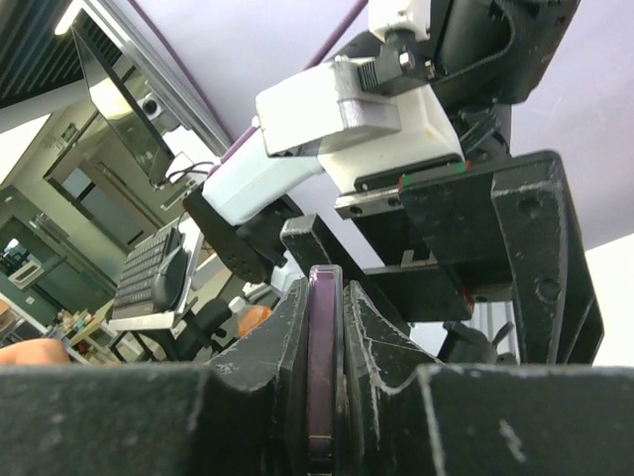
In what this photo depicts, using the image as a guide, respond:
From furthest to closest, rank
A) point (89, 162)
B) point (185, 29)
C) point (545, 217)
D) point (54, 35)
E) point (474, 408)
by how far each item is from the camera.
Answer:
1. point (89, 162)
2. point (54, 35)
3. point (185, 29)
4. point (545, 217)
5. point (474, 408)

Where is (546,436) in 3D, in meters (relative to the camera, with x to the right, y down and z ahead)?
(0.017, 0.014, 0.030)

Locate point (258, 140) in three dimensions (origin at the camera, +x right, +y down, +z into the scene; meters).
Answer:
(-0.046, -0.076, 0.338)

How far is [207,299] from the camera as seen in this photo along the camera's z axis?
3.512 m

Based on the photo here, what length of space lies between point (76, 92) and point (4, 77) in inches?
36.27

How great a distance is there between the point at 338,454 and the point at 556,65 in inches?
23.90

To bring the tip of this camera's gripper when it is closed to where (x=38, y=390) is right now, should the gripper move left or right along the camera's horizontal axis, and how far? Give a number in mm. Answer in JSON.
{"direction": "left", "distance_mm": 25}

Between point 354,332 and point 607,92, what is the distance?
61.8 cm

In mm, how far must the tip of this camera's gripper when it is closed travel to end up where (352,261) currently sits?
66

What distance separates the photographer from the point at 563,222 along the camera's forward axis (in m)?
0.141

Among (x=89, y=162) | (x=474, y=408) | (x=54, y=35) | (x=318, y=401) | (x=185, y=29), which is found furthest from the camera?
(x=89, y=162)

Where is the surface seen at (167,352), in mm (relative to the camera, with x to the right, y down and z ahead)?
(-975, 751, 2833)

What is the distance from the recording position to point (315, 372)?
0.346 feet

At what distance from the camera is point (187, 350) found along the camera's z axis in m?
2.801

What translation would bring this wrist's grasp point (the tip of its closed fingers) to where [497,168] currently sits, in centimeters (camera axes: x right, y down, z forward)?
(6.2, -4.2, 0.3)

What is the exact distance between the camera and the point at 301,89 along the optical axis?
0.492 ft

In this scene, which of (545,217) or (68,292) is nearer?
(545,217)

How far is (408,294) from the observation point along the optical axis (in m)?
0.226

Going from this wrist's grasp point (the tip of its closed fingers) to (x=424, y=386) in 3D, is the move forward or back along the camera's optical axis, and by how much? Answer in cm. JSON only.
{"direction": "back", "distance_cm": 11.3}

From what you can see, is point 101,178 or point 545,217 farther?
point 101,178

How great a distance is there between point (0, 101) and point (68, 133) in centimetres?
112.7

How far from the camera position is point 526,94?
20.7cm

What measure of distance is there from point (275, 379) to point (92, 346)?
4.847 m

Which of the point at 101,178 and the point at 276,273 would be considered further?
the point at 101,178

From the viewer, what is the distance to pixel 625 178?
0.596 m

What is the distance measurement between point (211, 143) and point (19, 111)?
167.17 inches

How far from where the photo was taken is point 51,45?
364.2 centimetres
